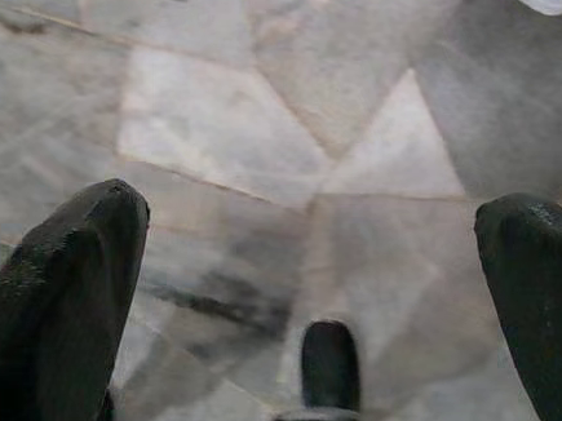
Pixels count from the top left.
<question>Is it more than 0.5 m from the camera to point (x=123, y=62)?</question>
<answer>Yep.</answer>
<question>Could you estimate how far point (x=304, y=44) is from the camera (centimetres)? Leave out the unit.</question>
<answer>68.4</answer>
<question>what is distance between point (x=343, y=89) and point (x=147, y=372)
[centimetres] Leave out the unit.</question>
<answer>44.1</answer>
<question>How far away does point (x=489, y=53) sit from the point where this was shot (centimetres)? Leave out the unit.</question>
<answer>65.3</answer>
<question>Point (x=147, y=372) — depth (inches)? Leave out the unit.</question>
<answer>26.5</answer>
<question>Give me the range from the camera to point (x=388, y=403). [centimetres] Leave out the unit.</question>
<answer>64.1</answer>
